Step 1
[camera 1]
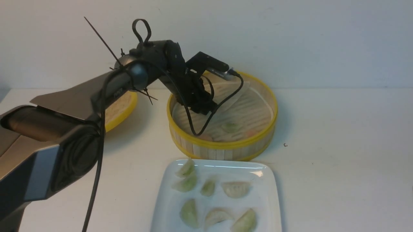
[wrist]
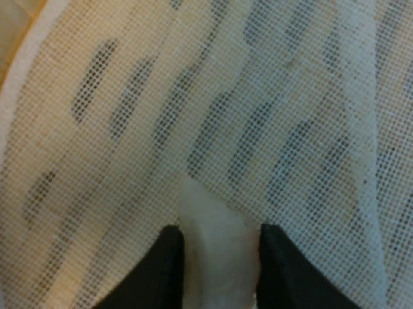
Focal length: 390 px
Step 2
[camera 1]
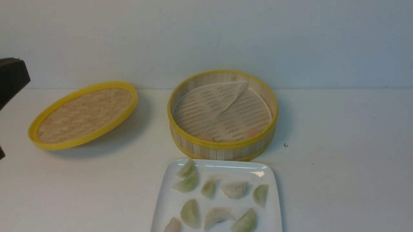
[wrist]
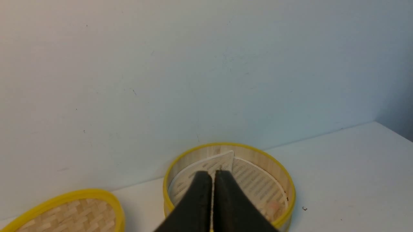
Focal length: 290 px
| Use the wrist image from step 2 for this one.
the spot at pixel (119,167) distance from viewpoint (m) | 0.616 |
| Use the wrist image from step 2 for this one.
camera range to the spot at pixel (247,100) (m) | 0.663 |
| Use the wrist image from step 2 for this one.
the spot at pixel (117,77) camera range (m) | 0.507 |
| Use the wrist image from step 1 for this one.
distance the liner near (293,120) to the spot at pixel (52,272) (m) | 0.087 |
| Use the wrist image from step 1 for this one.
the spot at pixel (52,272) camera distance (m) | 0.117 |
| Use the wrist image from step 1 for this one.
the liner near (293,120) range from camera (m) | 0.122 |
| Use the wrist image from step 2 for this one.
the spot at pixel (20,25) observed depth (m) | 0.404 |
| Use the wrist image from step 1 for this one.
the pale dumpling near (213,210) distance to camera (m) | 0.116 |
